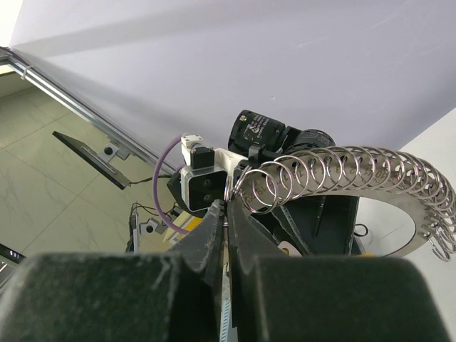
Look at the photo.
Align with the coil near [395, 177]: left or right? right
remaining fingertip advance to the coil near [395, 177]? ~0.018 metres
